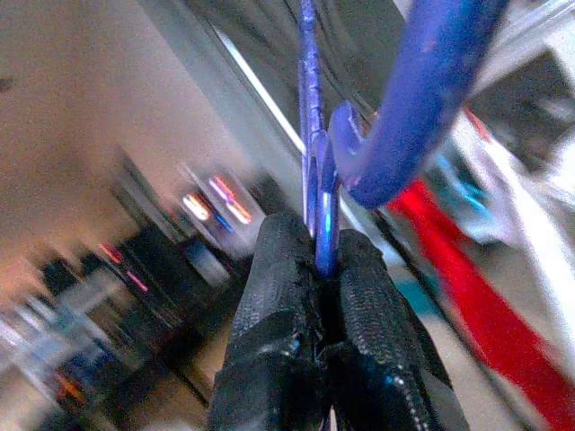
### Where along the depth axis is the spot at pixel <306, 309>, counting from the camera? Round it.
6 centimeters.

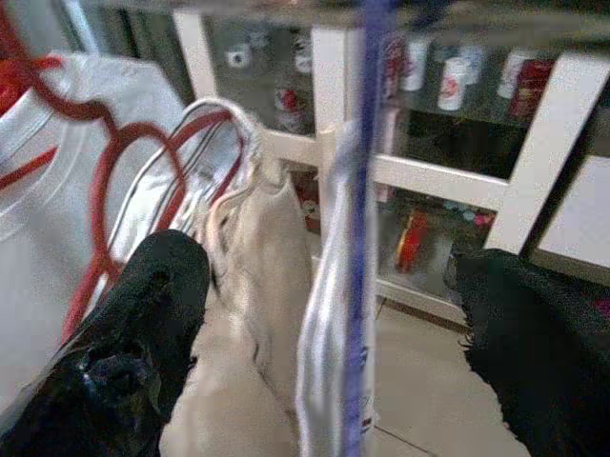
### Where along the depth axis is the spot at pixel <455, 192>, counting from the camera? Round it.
70 centimeters.

